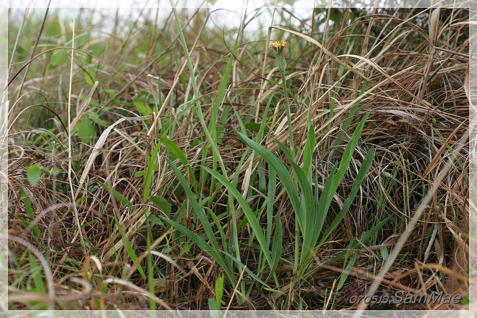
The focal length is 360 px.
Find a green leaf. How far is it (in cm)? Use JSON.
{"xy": [245, 211], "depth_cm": 57.5}
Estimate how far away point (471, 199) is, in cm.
63.5
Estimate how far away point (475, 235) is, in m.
0.602
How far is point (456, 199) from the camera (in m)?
0.646
